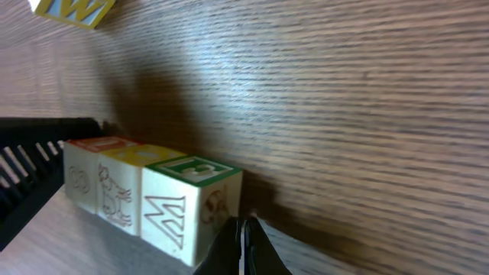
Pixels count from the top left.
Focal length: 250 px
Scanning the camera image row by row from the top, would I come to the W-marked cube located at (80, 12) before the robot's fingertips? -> yes
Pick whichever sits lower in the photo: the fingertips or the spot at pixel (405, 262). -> the spot at pixel (405, 262)
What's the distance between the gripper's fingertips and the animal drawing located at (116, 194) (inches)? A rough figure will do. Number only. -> 2
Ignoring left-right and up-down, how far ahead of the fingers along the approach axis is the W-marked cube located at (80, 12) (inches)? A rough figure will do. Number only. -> 3
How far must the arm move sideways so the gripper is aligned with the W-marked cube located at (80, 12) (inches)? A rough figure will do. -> left: 3
